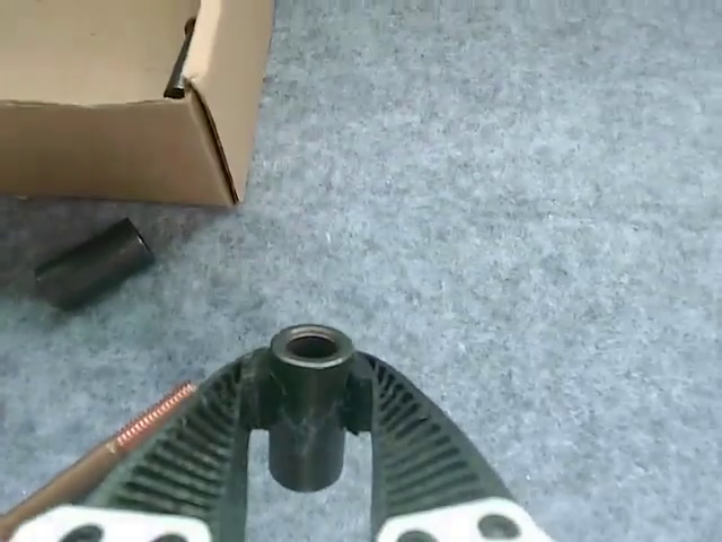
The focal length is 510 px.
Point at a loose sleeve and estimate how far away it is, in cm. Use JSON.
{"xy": [97, 262], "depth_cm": 17.1}
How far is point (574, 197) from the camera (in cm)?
20.2
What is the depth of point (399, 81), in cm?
22.4
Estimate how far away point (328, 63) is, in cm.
22.8
